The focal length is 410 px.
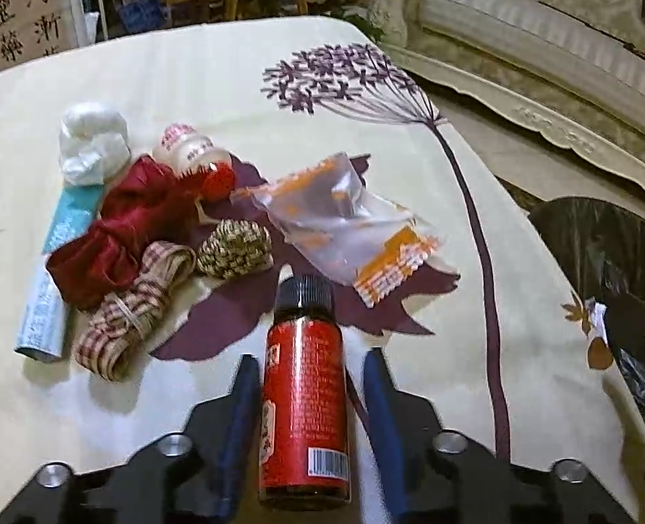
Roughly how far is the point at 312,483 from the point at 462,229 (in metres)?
0.126

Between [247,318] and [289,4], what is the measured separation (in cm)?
125.6

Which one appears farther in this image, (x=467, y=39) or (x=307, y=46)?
(x=467, y=39)

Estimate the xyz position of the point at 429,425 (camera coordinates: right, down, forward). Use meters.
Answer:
(0.024, 0.037, 0.086)

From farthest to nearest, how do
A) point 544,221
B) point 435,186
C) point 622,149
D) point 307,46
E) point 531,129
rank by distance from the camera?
point 531,129 > point 622,149 > point 544,221 > point 307,46 > point 435,186

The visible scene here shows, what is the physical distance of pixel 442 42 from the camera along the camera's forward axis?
51.07 inches

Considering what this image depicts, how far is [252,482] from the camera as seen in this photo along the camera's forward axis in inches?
4.15

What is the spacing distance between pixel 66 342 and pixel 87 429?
0.035 m

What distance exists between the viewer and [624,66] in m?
0.982

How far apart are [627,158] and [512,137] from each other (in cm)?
46.0

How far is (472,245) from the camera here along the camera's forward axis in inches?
6.57

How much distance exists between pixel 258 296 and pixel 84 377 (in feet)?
0.225

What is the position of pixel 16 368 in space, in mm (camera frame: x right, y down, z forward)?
(-111, 39, 116)

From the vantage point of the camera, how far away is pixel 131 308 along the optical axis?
0.124m

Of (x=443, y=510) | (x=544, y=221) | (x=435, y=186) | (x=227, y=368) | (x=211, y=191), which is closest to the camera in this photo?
(x=443, y=510)

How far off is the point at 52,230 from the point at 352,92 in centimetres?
18.8

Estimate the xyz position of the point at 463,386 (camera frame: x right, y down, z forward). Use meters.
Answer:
(0.047, 0.041, 0.128)

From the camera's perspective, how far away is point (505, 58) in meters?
1.192

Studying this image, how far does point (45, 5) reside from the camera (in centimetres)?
63.7

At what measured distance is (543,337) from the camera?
140mm

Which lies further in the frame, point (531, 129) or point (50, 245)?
point (531, 129)

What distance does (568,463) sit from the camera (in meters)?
0.066
